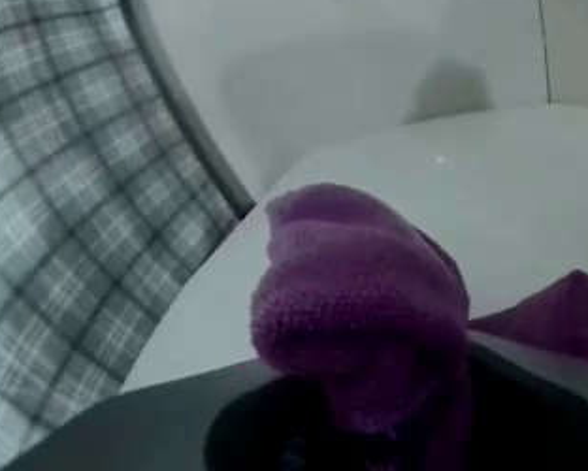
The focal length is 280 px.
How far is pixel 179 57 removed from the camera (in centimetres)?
42.7

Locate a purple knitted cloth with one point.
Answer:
[357, 302]

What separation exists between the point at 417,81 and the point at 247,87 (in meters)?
0.26

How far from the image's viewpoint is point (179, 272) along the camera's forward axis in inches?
15.72

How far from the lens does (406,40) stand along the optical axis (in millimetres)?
297

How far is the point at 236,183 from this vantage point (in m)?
0.54

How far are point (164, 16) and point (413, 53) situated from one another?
0.40m

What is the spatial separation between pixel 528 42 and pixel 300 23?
313 millimetres

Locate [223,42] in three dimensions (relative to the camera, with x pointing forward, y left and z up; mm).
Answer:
(388, 123, 279)

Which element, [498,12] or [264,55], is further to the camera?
[264,55]

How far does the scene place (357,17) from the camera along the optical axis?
303 mm

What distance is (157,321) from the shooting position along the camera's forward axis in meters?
0.35

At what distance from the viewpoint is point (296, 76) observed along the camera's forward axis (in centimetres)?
38.1

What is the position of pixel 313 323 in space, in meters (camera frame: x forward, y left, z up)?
(0.066, -0.004, -0.020)

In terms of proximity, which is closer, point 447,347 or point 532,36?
point 447,347

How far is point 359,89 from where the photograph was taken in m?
0.36

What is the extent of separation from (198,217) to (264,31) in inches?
11.20

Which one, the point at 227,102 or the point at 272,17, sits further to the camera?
the point at 227,102
